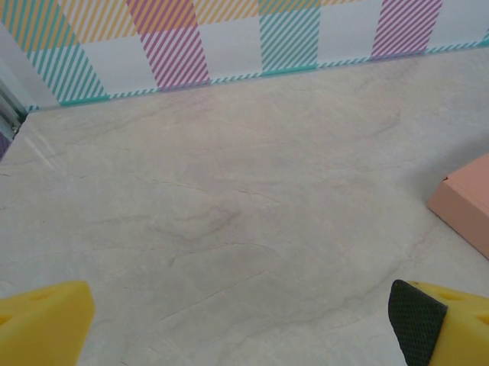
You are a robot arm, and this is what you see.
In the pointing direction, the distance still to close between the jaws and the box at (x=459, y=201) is 15.4 centimetres.
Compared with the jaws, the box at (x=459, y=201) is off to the right.
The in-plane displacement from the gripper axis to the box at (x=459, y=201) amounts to 18.8 centimetres to the right and 5.3 centimetres down.
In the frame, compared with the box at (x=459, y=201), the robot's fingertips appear lower.
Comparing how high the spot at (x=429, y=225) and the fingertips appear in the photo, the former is higher.
